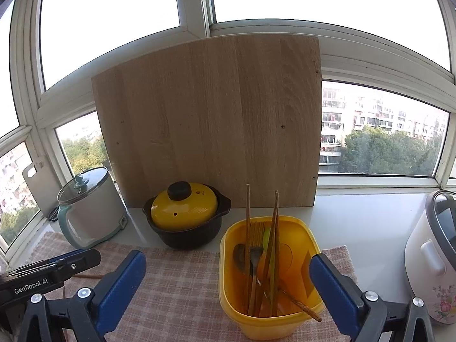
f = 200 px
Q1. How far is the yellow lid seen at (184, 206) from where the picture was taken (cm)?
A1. 37.7 centimetres from the camera.

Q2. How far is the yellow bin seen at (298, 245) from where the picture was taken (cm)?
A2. 26.1 centimetres from the camera.

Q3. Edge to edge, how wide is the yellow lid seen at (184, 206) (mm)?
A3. 99 millimetres wide.

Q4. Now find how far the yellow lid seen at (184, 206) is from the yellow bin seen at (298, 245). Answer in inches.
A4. Close to 8.8 inches.

